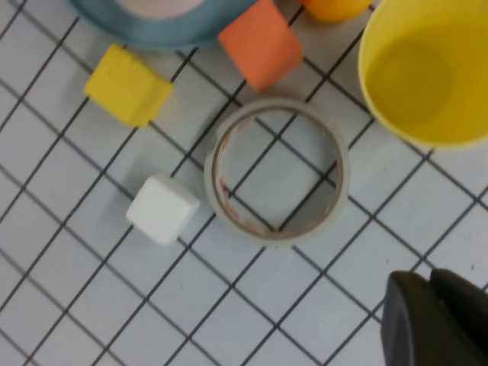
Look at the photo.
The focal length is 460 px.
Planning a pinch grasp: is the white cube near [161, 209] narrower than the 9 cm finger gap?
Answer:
Yes.
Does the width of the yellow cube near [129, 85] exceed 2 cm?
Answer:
Yes.
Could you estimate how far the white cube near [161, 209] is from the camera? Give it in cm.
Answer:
29.9 cm.
